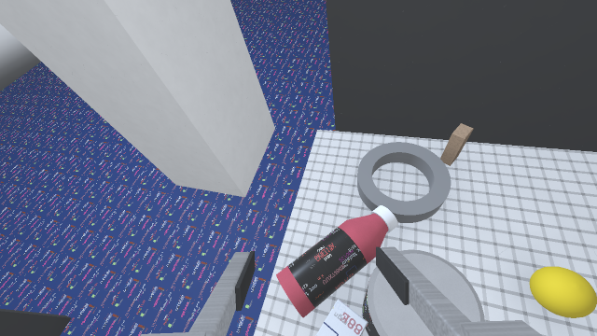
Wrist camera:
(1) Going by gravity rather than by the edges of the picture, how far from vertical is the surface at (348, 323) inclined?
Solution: 90 degrees
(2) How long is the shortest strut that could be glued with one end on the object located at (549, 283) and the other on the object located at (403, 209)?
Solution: 4 inches
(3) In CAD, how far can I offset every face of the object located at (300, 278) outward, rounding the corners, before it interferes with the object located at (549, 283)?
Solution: 5 inches
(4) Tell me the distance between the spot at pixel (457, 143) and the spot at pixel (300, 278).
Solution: 10 inches
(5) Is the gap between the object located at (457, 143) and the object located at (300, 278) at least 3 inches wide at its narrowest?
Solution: yep
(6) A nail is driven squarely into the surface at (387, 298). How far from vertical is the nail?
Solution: 0 degrees
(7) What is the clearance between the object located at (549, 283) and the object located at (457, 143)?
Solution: 6 inches
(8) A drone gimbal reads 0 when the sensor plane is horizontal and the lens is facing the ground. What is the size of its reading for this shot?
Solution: 37 degrees
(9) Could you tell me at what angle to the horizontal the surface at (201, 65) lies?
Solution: 90 degrees
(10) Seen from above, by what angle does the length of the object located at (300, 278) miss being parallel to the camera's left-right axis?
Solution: 35 degrees
